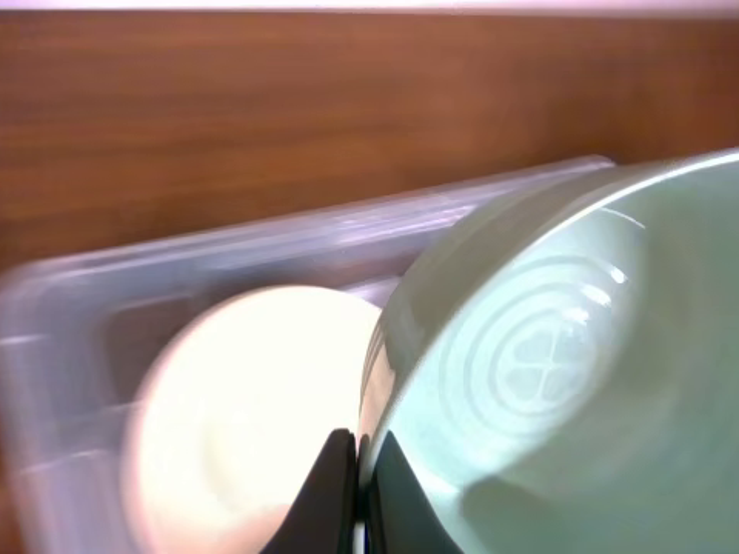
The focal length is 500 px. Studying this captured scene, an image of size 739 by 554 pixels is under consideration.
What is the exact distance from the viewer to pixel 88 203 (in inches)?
13.98

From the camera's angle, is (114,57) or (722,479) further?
(114,57)

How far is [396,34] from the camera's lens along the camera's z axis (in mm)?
460

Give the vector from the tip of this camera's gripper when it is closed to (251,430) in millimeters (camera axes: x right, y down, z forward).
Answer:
(-81, 73, 253)

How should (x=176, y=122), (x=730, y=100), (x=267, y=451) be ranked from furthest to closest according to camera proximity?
(x=730, y=100) > (x=176, y=122) > (x=267, y=451)

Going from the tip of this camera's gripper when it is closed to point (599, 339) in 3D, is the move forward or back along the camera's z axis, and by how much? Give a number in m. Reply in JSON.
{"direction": "forward", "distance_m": 0.050}

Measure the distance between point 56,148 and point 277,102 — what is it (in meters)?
0.17

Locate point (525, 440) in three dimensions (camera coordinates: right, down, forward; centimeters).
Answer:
(4.7, 4.9, 15.0)

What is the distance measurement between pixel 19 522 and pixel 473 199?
1.390 ft

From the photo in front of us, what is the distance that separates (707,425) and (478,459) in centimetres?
6.6

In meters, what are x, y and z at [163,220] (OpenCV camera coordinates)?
(-0.153, -0.042, 0.371)

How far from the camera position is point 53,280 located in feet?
1.12

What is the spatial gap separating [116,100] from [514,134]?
35.6cm

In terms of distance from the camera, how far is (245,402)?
0.35 meters

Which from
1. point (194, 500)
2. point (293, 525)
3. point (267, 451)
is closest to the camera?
point (293, 525)

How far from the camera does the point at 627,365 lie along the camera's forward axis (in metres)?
0.15

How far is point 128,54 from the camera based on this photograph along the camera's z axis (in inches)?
14.83

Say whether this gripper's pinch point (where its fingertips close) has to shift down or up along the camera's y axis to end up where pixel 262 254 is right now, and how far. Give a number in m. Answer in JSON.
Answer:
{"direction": "up", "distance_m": 0.052}

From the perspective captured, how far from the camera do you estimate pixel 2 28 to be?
1.146 ft

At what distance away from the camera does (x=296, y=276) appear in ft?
1.31

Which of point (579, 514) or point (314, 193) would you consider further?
point (314, 193)

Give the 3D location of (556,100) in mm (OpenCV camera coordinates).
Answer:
(194, -183, 518)

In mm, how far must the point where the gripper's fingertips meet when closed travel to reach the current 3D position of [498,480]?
73

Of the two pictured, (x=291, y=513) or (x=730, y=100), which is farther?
(x=730, y=100)

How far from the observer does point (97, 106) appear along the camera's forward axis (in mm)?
365

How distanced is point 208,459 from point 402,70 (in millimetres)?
364

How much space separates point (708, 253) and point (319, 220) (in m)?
0.32
